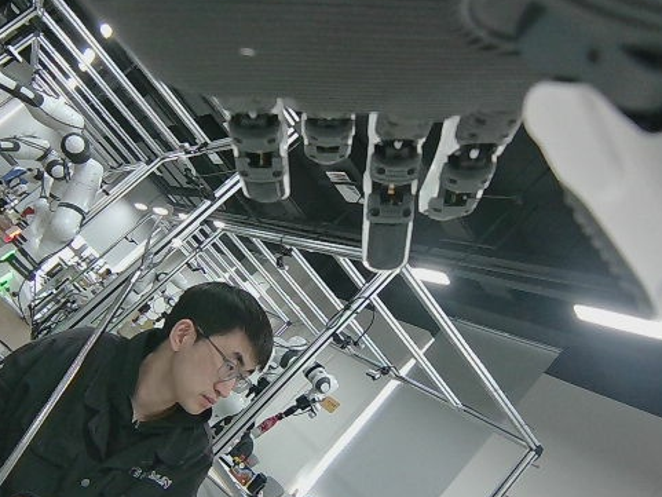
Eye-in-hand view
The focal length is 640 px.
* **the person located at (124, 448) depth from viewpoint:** 1.210 m
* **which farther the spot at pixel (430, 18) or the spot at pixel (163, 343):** the spot at pixel (163, 343)
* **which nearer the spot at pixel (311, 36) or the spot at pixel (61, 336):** the spot at pixel (311, 36)
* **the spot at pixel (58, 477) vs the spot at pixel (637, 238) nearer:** the spot at pixel (637, 238)
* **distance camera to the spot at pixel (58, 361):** 1.233 m
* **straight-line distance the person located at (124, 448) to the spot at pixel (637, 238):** 1.269 m
